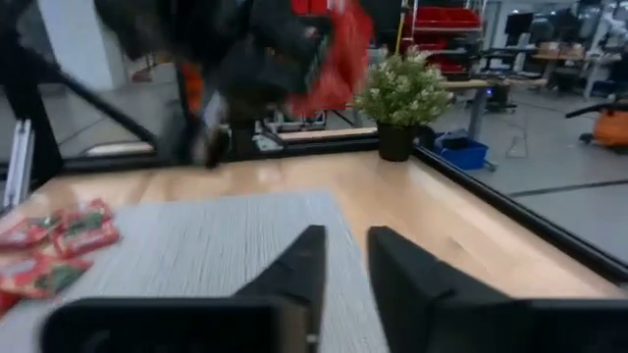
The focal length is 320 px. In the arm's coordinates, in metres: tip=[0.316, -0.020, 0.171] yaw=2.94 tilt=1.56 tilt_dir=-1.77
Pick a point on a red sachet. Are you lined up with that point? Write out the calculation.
Red sachet: at (35, 277)
Where the gripper would land if lowered straight down: below the picture
Gap right in the picture ≈ -0.308 m
Gap up in the picture ≈ 0.175 m
Picture right, in the arm's axes = (cos(yaw), sin(yaw)) = (cos(2.94), sin(2.94)) = (-0.980, 0.200)
Picture up, in the arm's axes = (-sin(yaw), cos(yaw)) = (-0.200, -0.980)
Move = gap right × picture right + gap up × picture up = -0.308 × (-0.980, 0.200) + 0.175 × (-0.200, -0.980) = (0.267, -0.233) m
Goal = tip + move = (0.316, -0.020) + (0.267, -0.233) = (0.583, -0.253) m
Distance to move = √(0.267² + (-0.233)²) = 0.354 m
Lined up (within 0.02 m)? 0.354 ≥ 0.02, so no
